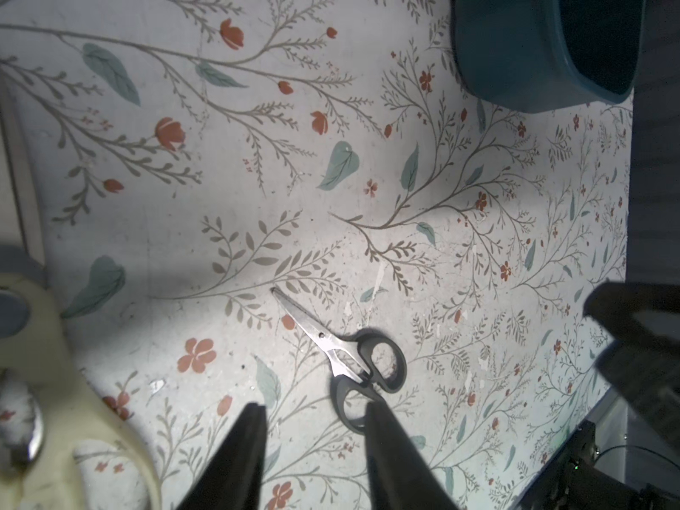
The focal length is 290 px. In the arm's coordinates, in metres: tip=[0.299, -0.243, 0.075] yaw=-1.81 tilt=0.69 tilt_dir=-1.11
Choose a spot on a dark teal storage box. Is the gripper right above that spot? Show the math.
Dark teal storage box: pixel (546, 55)
Spot straight below the gripper: (249, 355)
Gap right in the image ~ 0.157 m
Gap up in the image ~ 0.154 m
Image right, in the arm's axes = (cos(yaw), sin(yaw)) = (cos(-1.81), sin(-1.81)) = (-0.237, -0.972)
Image up, in the arm's axes = (-sin(yaw), cos(yaw)) = (0.972, -0.237)
Move = gap right * image right + gap up * image up = 0.157 * (-0.237, -0.972) + 0.154 * (0.972, -0.237) = (0.112, -0.189) m
New position = tip + move = (0.299, -0.243) + (0.112, -0.189) = (0.411, -0.432) m
Distance to move = sqrt(0.112**2 + (-0.189)**2) = 0.220 m
Lined up (within 0.02 m)? 0.220 >= 0.02, so no
